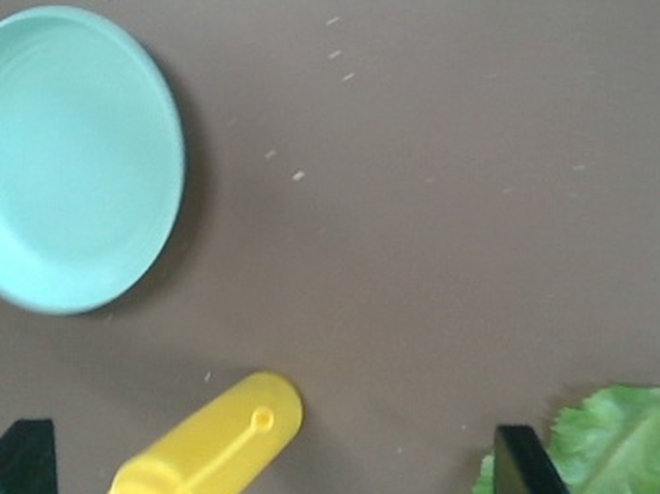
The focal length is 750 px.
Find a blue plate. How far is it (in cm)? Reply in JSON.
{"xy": [58, 141], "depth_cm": 50.6}
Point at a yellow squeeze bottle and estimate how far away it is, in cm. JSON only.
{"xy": [174, 489], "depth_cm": 33.9}
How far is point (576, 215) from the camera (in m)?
0.409
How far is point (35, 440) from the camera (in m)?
0.139
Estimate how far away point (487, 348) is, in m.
0.429
